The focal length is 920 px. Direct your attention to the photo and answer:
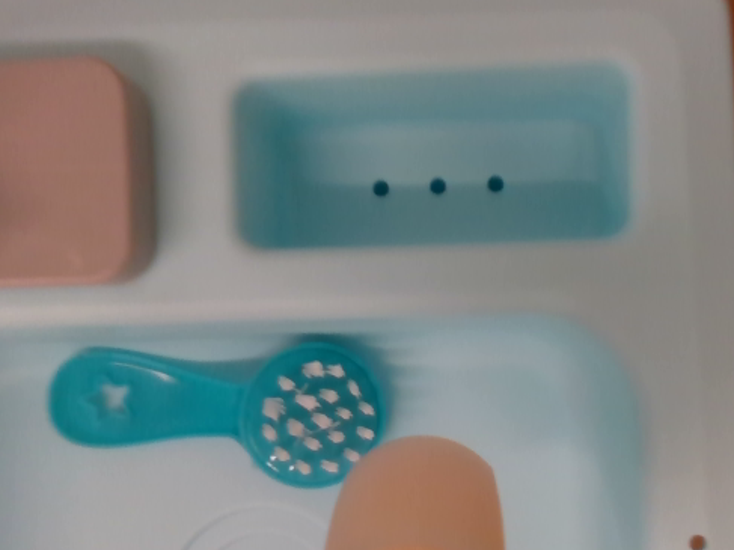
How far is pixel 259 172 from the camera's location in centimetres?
23.5

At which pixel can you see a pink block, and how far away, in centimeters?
[24, 172], 20.6 centimeters

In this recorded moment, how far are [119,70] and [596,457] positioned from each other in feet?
0.528

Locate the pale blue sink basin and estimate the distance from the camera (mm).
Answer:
[574,427], 264 mm

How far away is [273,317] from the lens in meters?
0.219

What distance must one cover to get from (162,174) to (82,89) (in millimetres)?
25

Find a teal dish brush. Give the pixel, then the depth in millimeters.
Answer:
(228, 412), 267 millimeters

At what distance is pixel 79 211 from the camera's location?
205mm

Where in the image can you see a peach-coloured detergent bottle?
(413, 534)

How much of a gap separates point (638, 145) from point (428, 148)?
0.211 ft

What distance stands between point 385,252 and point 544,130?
2.61 inches

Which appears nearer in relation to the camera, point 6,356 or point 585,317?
point 585,317

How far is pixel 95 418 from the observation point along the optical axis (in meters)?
0.276

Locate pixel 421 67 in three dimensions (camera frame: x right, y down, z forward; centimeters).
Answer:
(1.3, -4.9, 21.7)

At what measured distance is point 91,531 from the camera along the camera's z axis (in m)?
0.279

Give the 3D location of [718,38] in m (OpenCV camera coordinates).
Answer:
(0.080, -0.054, 0.210)

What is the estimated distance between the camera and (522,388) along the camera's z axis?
26.9 cm

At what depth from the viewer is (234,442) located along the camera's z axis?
10.89 inches

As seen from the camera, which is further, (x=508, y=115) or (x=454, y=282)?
(x=508, y=115)

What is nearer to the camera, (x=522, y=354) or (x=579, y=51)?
(x=579, y=51)

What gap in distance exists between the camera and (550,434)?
0.267 meters
